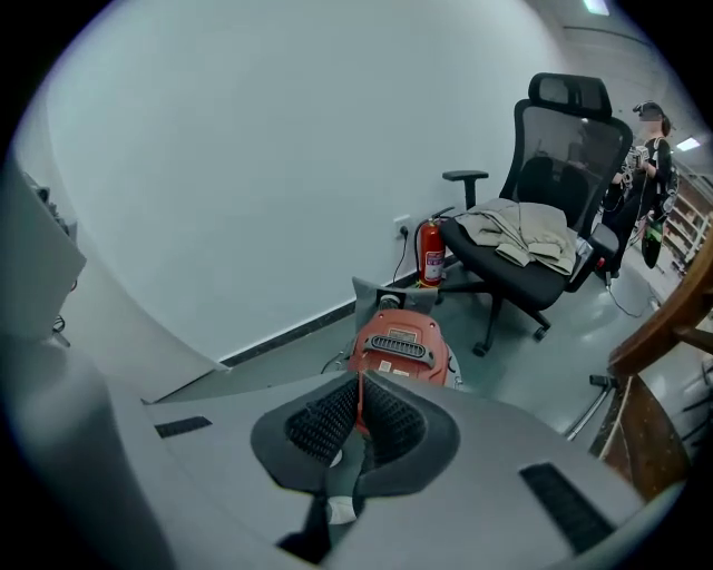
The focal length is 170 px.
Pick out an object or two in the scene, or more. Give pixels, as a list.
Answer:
- round red vacuum cleaner (398, 338)

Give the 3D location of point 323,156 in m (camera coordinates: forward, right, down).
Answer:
(0.499, -0.132, -0.461)

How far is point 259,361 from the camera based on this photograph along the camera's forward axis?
0.88 meters

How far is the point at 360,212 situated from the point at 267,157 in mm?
405

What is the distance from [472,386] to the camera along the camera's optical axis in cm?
61.0

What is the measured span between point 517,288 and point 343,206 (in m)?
0.68

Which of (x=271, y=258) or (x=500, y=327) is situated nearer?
(x=271, y=258)

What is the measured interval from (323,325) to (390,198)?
77.8 centimetres

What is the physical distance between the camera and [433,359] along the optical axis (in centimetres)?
30.7

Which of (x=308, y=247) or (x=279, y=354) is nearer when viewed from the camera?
(x=308, y=247)

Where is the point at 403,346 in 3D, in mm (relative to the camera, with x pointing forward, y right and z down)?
(317, 85, 119)

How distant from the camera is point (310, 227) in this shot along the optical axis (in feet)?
2.10

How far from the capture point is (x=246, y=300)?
703 millimetres

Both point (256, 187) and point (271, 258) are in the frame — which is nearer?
point (256, 187)

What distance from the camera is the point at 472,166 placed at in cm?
69.2

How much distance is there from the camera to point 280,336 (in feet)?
2.93

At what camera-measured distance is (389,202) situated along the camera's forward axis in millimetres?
688

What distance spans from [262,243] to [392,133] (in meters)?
0.67
